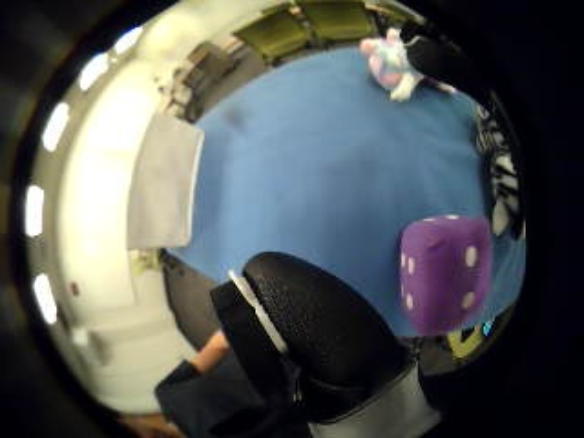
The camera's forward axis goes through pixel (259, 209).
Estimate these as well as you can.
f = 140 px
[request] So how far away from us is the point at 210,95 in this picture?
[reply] It's 82.7 inches away.
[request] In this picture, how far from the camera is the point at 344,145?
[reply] 5.8 inches, roughly.
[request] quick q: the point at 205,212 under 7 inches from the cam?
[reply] no
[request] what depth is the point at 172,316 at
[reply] Estimated at 84.7 inches.
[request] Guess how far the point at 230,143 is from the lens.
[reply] 10.7 inches or so.
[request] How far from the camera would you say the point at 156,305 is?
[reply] Around 77.7 inches.
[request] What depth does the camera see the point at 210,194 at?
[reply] Roughly 11.7 inches from the viewpoint.
